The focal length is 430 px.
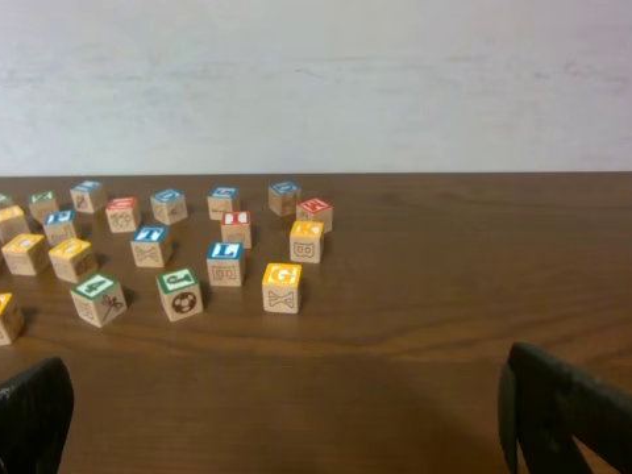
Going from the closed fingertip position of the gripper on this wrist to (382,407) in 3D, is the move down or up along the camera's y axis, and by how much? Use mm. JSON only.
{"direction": "down", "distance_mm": 78}

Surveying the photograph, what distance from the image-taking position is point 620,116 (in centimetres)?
58.8

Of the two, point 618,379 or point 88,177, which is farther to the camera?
point 88,177

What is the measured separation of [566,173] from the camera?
24.40 inches

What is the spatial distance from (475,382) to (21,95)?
65.1 cm

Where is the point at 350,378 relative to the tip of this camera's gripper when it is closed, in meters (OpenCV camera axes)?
(0.033, 0.066, 0.212)

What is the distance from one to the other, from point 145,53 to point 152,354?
405 millimetres

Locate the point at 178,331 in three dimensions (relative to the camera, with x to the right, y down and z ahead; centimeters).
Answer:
(-11.4, 7.8, 34.4)

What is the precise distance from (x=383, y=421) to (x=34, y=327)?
0.961 ft

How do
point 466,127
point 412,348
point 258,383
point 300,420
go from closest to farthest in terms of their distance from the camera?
point 300,420
point 258,383
point 412,348
point 466,127

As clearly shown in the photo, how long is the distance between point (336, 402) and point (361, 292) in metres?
0.12

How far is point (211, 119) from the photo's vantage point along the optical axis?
0.58m

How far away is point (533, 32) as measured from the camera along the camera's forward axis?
53.4cm

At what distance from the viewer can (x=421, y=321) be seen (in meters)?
0.36

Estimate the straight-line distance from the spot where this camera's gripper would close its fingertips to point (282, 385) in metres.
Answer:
0.22

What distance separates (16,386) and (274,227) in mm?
417

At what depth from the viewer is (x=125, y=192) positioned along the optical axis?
0.57m

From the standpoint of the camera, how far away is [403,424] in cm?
27.6

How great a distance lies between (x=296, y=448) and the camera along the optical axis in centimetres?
26.0

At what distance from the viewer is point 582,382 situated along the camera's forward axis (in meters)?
0.07

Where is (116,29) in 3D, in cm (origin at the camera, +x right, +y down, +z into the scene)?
(-25.4, -26.4, 51.9)

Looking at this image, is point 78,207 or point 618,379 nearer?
point 618,379

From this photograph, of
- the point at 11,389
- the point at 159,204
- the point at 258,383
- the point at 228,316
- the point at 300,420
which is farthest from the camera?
the point at 159,204

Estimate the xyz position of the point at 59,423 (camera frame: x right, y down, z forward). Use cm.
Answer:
(-5.4, 3.9, 8.5)

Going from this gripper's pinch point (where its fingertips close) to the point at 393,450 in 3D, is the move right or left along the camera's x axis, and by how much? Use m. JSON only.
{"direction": "right", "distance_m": 0.054}

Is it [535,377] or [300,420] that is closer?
[535,377]

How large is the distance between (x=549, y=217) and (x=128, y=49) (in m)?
0.56
